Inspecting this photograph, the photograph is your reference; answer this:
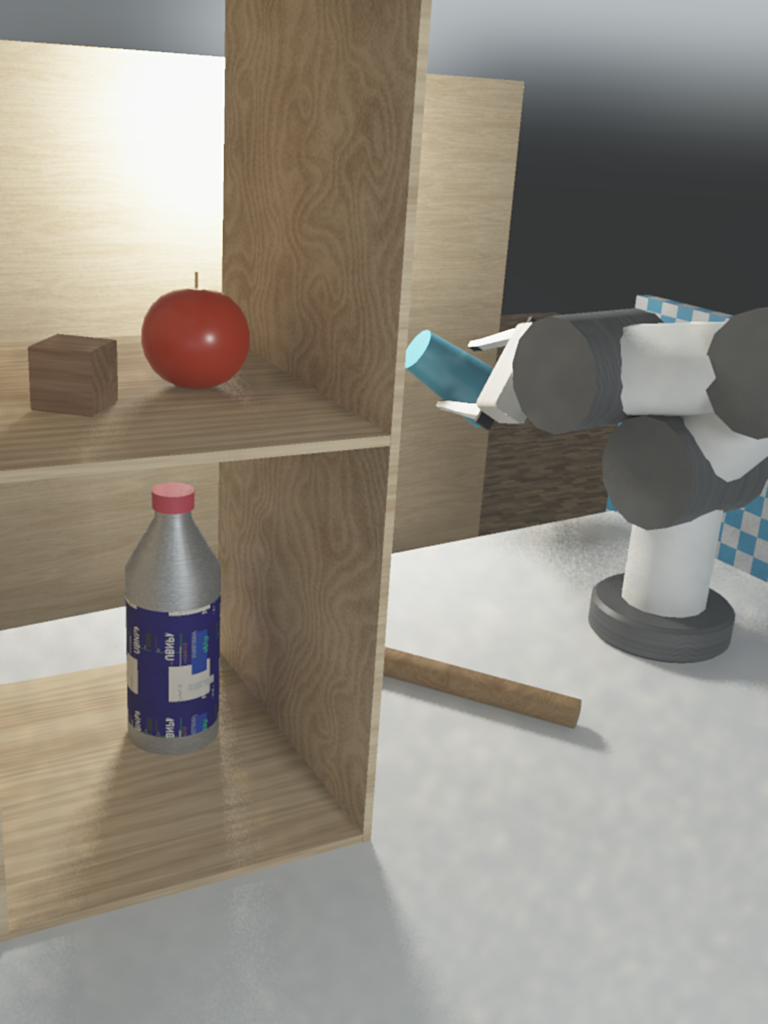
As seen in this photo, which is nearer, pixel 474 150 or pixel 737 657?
pixel 737 657

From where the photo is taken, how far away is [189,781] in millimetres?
804

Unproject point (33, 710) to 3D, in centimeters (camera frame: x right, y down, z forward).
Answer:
(-27.4, 15.5, 87.8)

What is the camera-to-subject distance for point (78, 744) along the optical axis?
2.751ft

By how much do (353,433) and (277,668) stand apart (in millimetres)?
275

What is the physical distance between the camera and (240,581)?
3.021ft

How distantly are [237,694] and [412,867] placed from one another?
24.3 cm

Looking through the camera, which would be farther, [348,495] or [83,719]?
[83,719]

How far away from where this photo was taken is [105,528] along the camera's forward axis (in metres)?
1.347

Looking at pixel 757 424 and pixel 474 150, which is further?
pixel 474 150

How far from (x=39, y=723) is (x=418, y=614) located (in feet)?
1.265

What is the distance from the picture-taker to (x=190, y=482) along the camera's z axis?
139.0cm

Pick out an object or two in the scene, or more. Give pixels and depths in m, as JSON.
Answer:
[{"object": "cup", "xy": [447, 369], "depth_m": 1.242}]

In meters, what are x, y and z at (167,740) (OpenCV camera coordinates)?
(-0.160, 0.169, 0.828)

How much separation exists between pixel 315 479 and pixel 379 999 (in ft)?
1.074

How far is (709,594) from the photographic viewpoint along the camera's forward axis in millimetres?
1102

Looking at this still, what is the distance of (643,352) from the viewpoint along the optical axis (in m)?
0.962

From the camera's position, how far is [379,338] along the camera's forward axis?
2.162 feet
